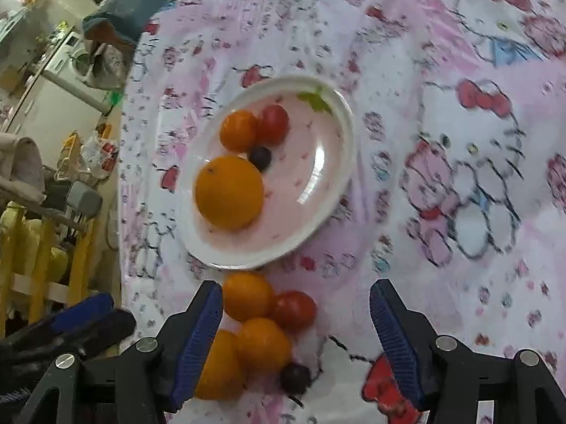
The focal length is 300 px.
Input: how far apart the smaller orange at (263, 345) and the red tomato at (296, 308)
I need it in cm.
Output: My estimate is 3.5 centimeters.
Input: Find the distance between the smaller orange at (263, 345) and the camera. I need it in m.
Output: Around 0.184 meters.
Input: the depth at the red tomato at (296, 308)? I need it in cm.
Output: I'd estimate 19.9 centimeters.
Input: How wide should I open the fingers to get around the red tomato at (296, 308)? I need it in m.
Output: The red tomato at (296, 308): about 0.029 meters.
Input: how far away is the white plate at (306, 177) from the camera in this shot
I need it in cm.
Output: 25.6 centimeters, roughly.
